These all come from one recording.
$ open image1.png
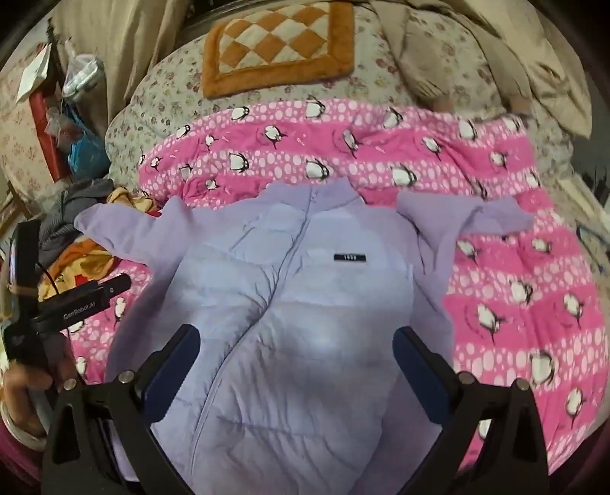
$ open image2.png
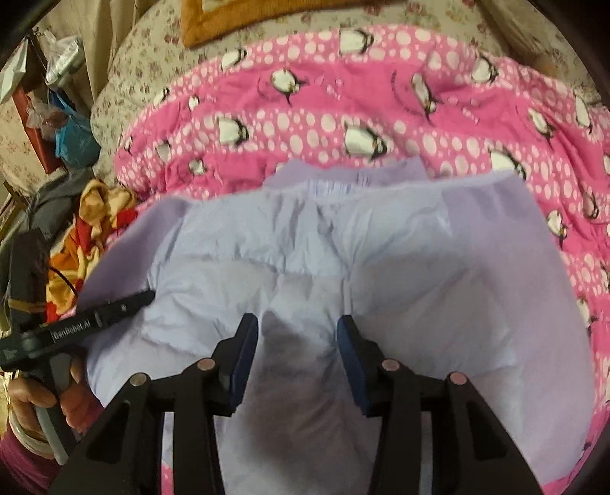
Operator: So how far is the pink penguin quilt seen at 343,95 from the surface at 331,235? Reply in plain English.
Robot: It's about 19.0 cm.
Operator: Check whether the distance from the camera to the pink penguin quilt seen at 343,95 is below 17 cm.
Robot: nope
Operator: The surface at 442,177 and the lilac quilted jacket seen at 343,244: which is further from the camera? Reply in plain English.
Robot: the surface at 442,177
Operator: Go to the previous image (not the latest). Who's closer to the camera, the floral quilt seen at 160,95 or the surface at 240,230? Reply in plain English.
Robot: The surface at 240,230 is nearer.
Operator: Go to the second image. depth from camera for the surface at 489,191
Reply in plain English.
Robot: It's 13.1 cm away.
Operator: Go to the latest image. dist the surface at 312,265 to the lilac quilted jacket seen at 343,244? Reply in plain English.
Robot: My estimate is 2.5 cm.
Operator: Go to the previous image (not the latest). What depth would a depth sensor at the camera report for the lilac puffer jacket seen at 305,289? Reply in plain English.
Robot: Roughly 27.0 cm from the viewpoint.
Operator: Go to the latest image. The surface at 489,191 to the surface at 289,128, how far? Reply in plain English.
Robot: The distance is about 23.5 cm.
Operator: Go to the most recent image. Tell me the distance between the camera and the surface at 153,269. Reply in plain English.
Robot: Looks like 19.4 cm.
